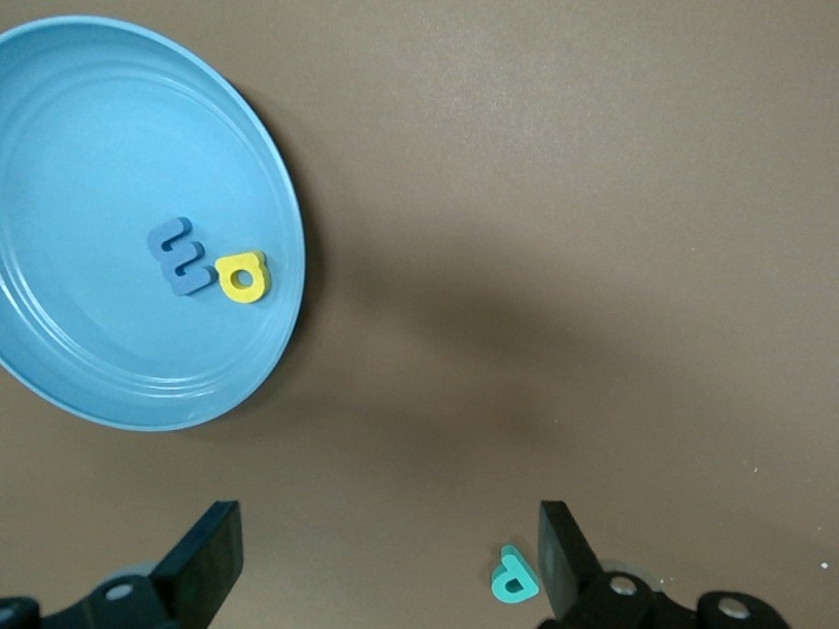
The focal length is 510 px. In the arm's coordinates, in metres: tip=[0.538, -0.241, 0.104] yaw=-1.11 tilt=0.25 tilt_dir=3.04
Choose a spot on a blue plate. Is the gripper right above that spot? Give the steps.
Blue plate: pixel (126, 136)
Spot straight below the gripper: (431, 376)
Offset right in the picture ≈ -0.150 m
Offset up in the picture ≈ 0.125 m
Picture right, in the arm's axes = (cos(yaw), sin(yaw)) = (cos(-1.11), sin(-1.11)) = (0.445, -0.896)
Picture up, in the arm's axes = (-sin(yaw), cos(yaw)) = (0.896, 0.445)
Move = offset right × picture right + offset up × picture up = -0.150 × (0.445, -0.896) + 0.125 × (0.896, 0.445) = (0.045, 0.190) m
New position = tip + move = (0.538, -0.241) + (0.045, 0.190) = (0.583, -0.051) m
Length of the move = √(0.045² + 0.190²) = 0.195 m
Lined up (within 0.02 m)? 0.195 ≥ 0.02, so no
